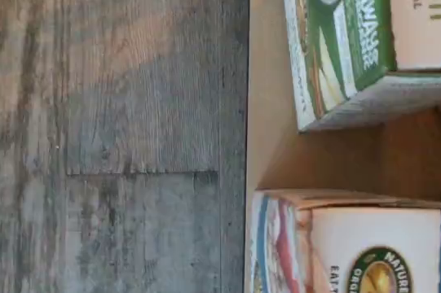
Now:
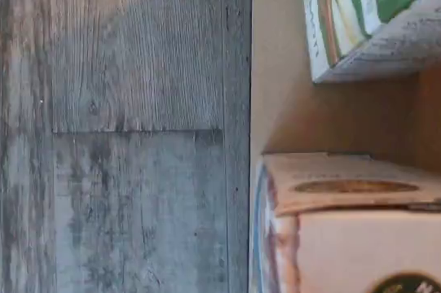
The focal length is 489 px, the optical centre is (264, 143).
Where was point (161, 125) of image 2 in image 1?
[164, 168]
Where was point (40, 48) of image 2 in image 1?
[58, 100]
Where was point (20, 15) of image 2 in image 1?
[42, 71]
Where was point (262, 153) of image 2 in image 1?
[257, 189]
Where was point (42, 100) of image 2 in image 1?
[58, 146]
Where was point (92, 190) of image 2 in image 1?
[100, 226]
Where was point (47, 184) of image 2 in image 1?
[59, 220]
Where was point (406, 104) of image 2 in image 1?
[374, 150]
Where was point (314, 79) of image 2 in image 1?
[300, 128]
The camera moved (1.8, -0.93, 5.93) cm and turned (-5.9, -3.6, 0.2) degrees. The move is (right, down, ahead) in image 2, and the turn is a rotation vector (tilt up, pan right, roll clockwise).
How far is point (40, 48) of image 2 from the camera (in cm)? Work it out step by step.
Same point in image 1: (58, 100)
Lens distortion: small
With the camera's turn undone = (58, 100) rotated by (5.9, 3.6, -0.2) degrees = (90, 51)
Shift in x = 90 - 40 = 50 px
Pixels from centre = 90 - 264 = -174 px
Depth = (focal length * move right - pixels from centre * move ahead) / shift = (489 * 1.8 - (-174) * 5.93) / 50 = (880.2 - (-1031.82)) / 50 = 1912.02 / 50 = 38.2 cm
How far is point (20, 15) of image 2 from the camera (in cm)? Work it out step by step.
Same point in image 1: (42, 71)
Lens distortion: small
With the camera's turn undone = (42, 71) rotated by (5.9, 3.6, -0.2) degrees = (74, 22)
Shift in x = 74 - 20 = 54 px
Pixels from centre = 74 - 264 = -190 px
Depth = (focal length * move right - pixels from centre * move ahead) / shift = (489 * 1.8 - (-190) * 5.93) / 54 = (880.2 - (-1126.7)) / 54 = 2006.9 / 54 = 37.2 cm
